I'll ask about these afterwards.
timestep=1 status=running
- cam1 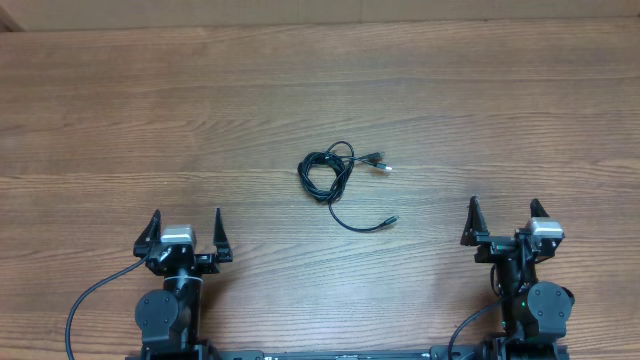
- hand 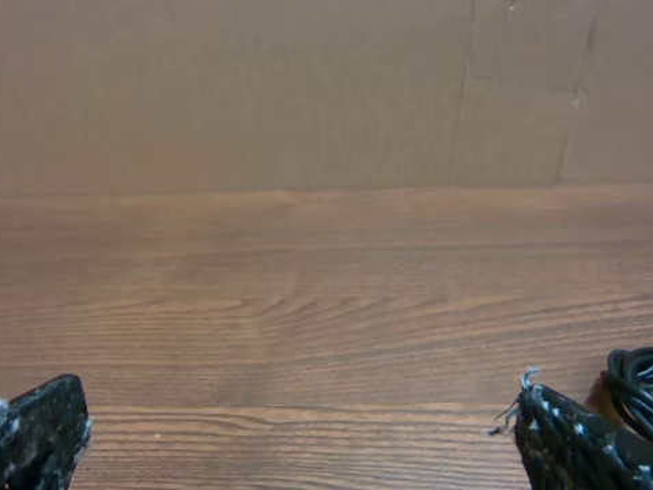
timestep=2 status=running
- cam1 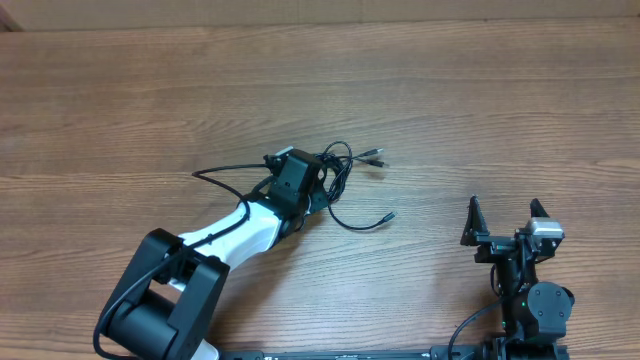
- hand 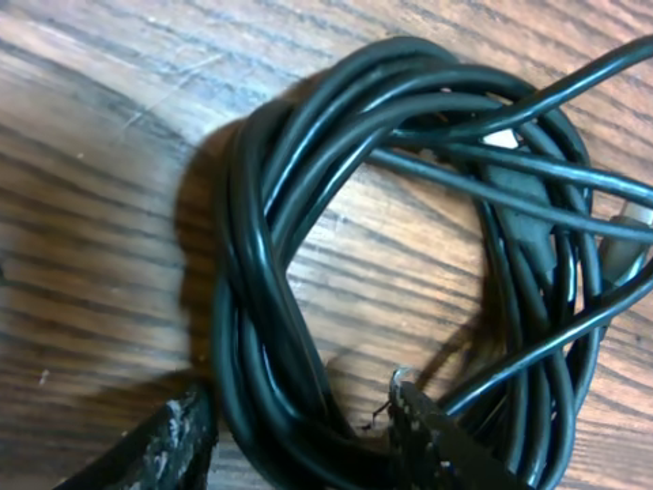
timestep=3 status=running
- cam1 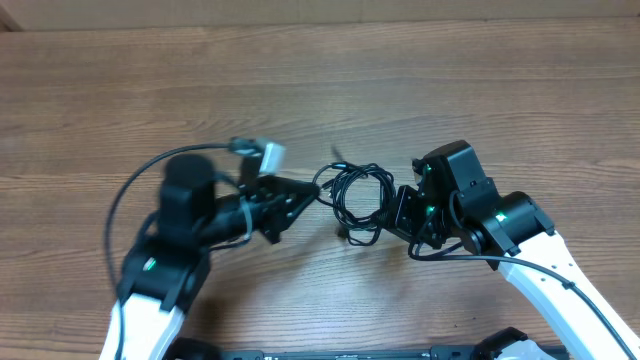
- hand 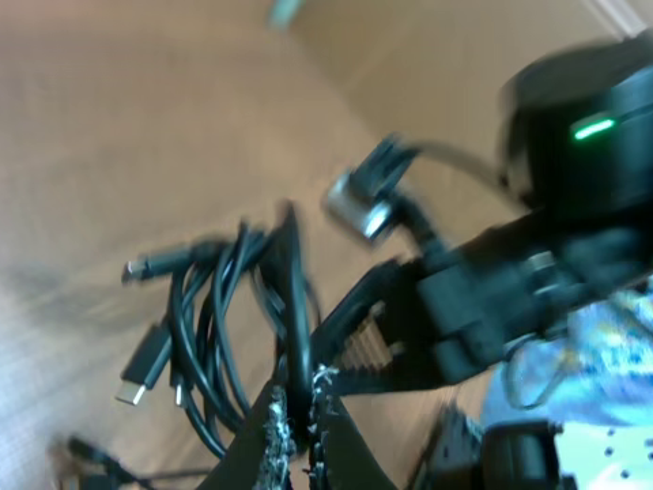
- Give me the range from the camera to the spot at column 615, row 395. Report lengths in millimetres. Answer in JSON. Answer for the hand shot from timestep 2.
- {"answer_mm": 157}
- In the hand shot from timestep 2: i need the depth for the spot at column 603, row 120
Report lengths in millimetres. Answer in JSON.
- {"answer_mm": 147}
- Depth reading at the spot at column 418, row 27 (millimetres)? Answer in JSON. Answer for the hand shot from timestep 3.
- {"answer_mm": 846}
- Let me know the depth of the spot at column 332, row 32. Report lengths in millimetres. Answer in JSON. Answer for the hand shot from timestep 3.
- {"answer_mm": 927}
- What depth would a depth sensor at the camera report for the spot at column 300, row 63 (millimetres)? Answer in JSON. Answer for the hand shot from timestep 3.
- {"answer_mm": 907}
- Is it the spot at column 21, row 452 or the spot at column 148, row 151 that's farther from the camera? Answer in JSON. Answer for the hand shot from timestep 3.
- {"answer": "spot at column 148, row 151"}
